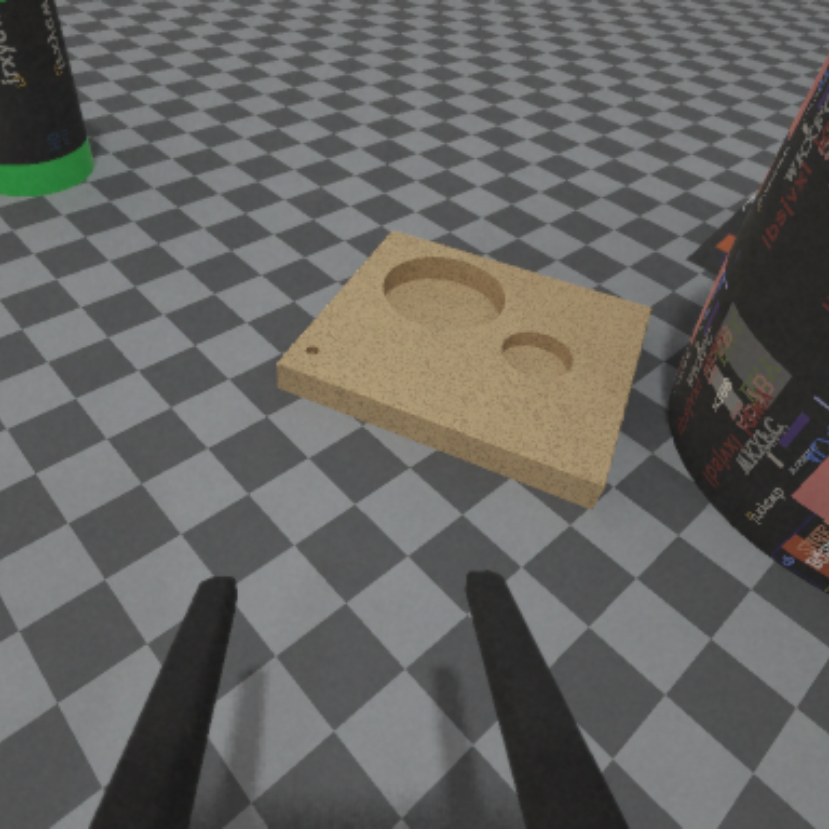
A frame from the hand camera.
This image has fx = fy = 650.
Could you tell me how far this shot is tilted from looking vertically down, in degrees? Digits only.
44
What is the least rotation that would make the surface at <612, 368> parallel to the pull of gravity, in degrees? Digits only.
90
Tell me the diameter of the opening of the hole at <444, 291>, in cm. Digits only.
5
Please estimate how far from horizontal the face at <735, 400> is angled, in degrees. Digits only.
85
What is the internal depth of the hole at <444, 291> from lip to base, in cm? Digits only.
1
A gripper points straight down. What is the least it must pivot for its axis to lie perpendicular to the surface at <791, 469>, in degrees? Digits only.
85
